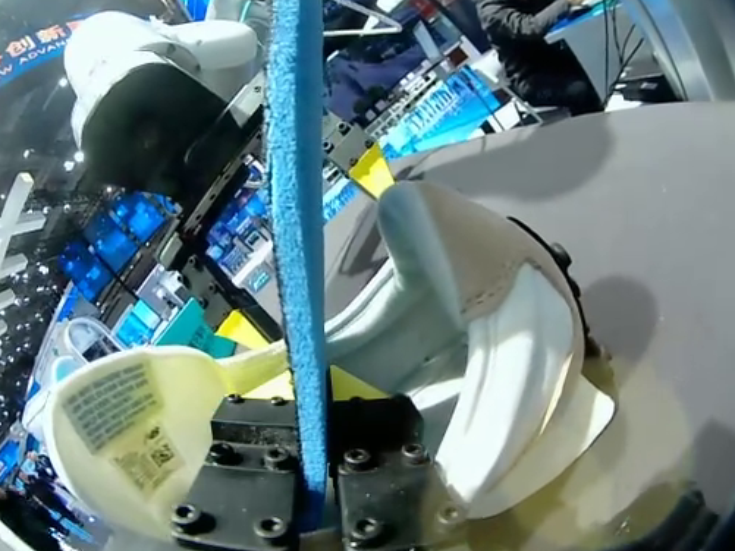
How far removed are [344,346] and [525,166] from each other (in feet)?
0.902

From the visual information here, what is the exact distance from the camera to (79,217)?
4.093 meters

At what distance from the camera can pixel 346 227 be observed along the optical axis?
2.214ft

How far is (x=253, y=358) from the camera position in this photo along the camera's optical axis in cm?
11.9

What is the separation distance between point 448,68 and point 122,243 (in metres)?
6.110

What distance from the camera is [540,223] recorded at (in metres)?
0.213

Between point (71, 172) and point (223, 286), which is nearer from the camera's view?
point (223, 286)

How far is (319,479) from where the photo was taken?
6.7 cm

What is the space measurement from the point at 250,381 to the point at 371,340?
54 mm

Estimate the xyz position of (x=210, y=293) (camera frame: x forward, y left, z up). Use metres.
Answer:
(0.152, 0.084, -0.011)

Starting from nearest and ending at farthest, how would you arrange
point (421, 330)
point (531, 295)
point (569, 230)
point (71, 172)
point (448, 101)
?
point (531, 295) → point (421, 330) → point (569, 230) → point (448, 101) → point (71, 172)

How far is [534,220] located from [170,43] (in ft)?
1.002

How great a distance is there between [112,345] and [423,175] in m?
5.814

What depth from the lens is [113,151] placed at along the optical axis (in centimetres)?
9.7

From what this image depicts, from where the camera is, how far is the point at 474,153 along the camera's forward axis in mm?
421

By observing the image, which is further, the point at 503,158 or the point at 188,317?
the point at 188,317

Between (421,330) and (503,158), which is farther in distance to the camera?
(503,158)

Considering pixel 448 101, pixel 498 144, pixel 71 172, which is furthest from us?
pixel 71 172

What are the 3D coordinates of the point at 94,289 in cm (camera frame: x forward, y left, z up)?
(429.8, 523.4, -38.0)

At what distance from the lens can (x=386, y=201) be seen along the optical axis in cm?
10.3

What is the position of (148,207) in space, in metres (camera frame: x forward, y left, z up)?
(4.920, 4.284, 1.307)

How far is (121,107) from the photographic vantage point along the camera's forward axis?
8.5 centimetres

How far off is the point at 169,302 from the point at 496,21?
637.5cm
